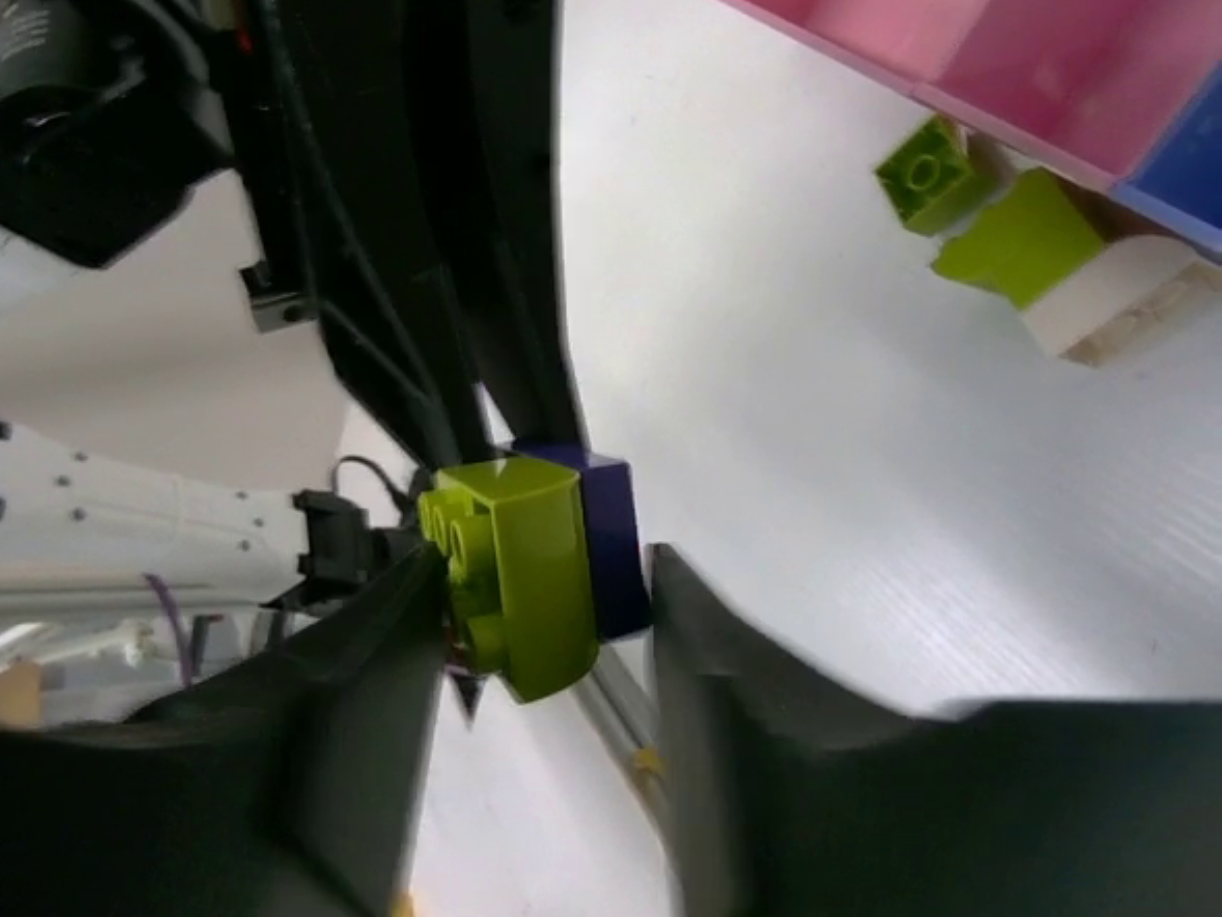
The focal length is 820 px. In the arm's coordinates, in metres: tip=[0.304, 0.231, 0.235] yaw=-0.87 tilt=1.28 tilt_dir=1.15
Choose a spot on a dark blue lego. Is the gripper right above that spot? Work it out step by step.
Dark blue lego: pixel (606, 478)
Going straight down, the gripper lands at: (1095, 574)
Offset right in the picture ≈ 0.022 m (measured in the arm's xy plane; from this camera angle, the point appears left of the landing spot)
Offset up in the picture ≈ 0.012 m
Picture right, in the arm's axes = (cos(yaw), sin(yaw)) = (cos(-0.87), sin(-0.87)) = (0.645, -0.764)
Picture up, in the arm's axes = (-sin(yaw), cos(yaw)) = (0.764, 0.645)
Move = offset right · picture right + offset up · picture up = 0.022 · (0.645, -0.764) + 0.012 · (0.764, 0.645) = (0.023, -0.009) m
Target = tip + move = (0.304, 0.231) + (0.023, -0.009) = (0.327, 0.222) m
Distance to move = √(0.023² + (-0.009)²) = 0.025 m
Lined up (within 0.02 m)? 0.025 ≥ 0.02, so no
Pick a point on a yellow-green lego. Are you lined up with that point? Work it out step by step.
Yellow-green lego: pixel (505, 515)
Going straight down, the gripper lands at: (1095, 574)
Offset right in the picture ≈ 0.022 m (measured in the arm's xy plane; from this camera angle, the point appears left of the landing spot)
Offset up in the picture ≈ 0.005 m
Picture right, in the arm's axes = (cos(yaw), sin(yaw)) = (cos(-0.87), sin(-0.87)) = (0.645, -0.764)
Picture up, in the arm's axes = (-sin(yaw), cos(yaw)) = (0.764, 0.645)
Move = offset right · picture right + offset up · picture up = 0.022 · (0.645, -0.764) + 0.005 · (0.764, 0.645) = (0.018, -0.014) m
Target = tip + move = (0.304, 0.231) + (0.018, -0.014) = (0.322, 0.217) m
Distance to move = √(0.018² + (-0.014)²) = 0.023 m
Lined up (within 0.02 m)? 0.023 ≥ 0.02, so no
